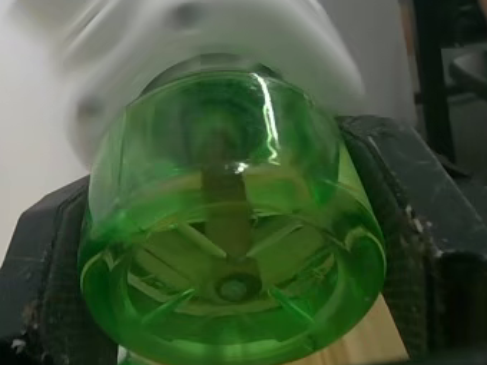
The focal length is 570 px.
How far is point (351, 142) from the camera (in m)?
0.087
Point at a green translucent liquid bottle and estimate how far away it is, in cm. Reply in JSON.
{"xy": [232, 251], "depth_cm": 8.0}
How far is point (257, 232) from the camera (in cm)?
7.7
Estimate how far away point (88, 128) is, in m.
0.102
